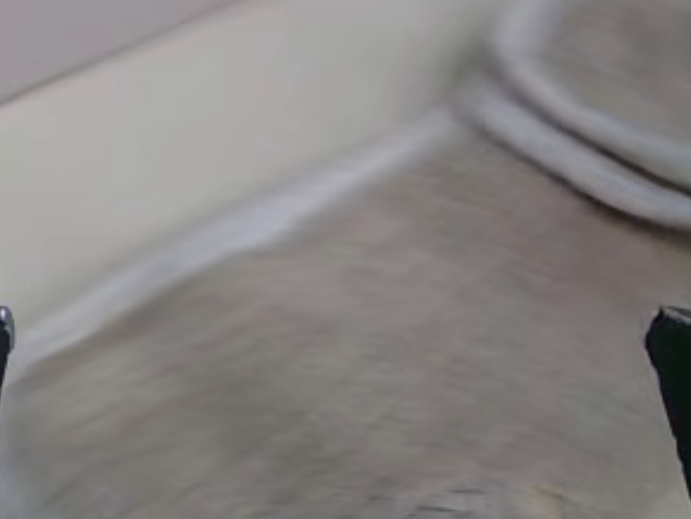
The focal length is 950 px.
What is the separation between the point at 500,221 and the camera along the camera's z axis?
258 millimetres

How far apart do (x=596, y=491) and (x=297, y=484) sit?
6.5 cm

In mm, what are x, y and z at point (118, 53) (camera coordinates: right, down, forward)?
(-71, -64, 291)

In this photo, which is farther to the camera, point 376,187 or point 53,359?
point 376,187

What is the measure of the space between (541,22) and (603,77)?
0.088 feet

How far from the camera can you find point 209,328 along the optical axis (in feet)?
0.72

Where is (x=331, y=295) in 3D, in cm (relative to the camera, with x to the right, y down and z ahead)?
(-0.4, 0.9, 23.2)

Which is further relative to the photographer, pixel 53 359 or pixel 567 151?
pixel 567 151

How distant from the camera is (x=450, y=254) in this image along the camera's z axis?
9.77 inches

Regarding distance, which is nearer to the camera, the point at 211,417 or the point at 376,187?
the point at 211,417

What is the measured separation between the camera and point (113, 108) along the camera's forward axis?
27.2cm

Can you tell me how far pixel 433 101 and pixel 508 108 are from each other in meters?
0.02

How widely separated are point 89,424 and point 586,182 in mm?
150

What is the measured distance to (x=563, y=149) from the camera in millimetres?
273

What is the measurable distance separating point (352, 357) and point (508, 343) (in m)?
0.04

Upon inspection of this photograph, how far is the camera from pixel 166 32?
0.30 metres

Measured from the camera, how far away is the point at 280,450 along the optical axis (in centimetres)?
19.9

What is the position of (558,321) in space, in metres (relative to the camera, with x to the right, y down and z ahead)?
(0.052, 0.016, 0.239)

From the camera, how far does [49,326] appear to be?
21.2cm

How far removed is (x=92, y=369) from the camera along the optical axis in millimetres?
206

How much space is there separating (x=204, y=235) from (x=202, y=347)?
37 mm
